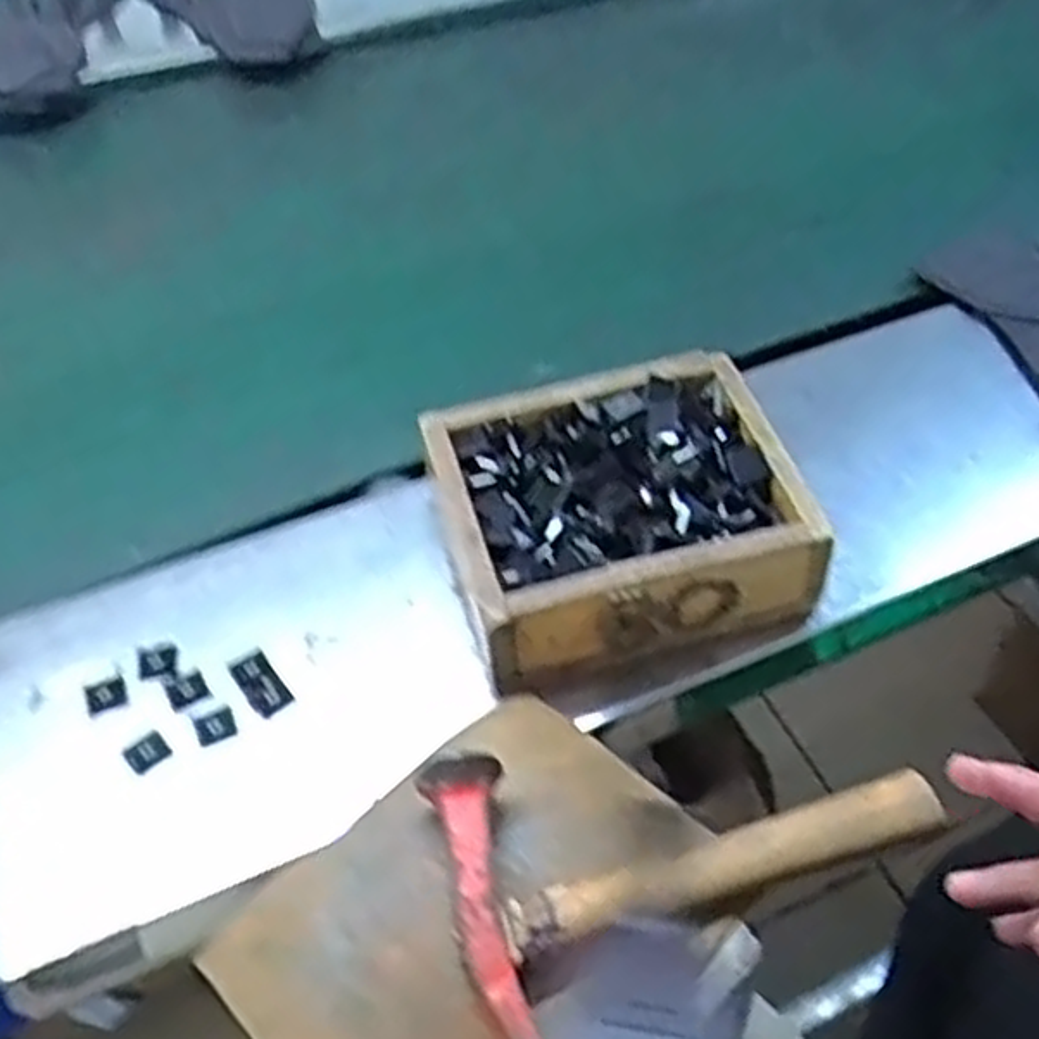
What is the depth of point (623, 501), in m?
0.582
